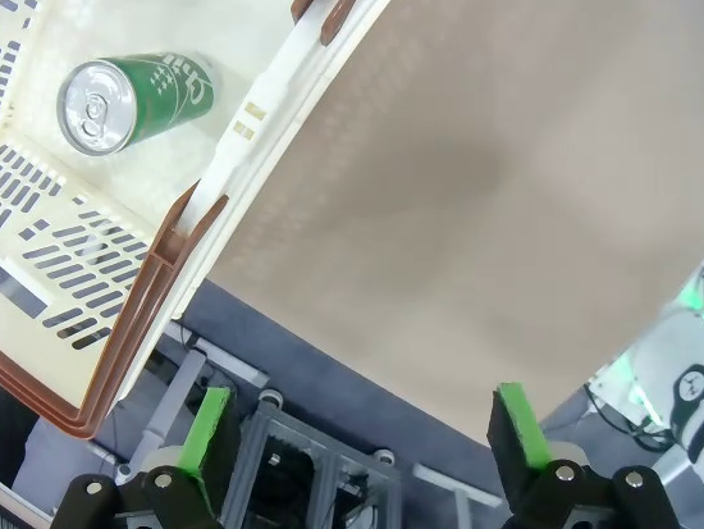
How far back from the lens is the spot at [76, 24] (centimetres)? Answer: Somewhere near 29.7 cm.
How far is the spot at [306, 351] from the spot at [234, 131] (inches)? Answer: Roughly 56.6 in in a straight line.
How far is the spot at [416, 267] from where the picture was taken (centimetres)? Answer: I'd say 37.6 cm.
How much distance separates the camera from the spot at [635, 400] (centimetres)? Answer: I'd estimate 56.5 cm.
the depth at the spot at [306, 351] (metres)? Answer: Roughly 1.535 m.
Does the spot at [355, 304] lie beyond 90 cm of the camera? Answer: no
